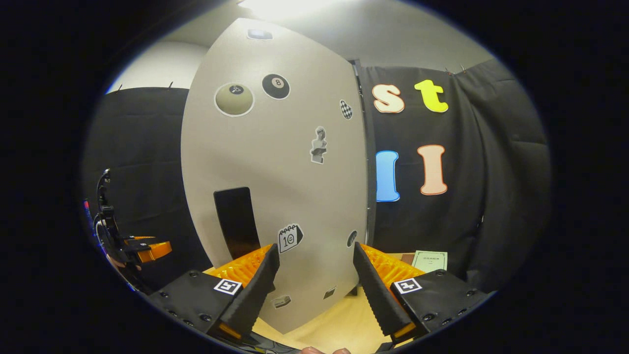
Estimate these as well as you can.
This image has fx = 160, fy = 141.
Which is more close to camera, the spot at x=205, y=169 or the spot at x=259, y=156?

The spot at x=205, y=169

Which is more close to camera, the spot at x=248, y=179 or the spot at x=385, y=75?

The spot at x=248, y=179

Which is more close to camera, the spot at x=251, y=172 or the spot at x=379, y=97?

The spot at x=251, y=172

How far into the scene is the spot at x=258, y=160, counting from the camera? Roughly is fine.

About 6 inches

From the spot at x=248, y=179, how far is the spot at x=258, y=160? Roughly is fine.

About 1 inch

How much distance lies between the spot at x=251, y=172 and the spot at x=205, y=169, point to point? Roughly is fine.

About 2 inches

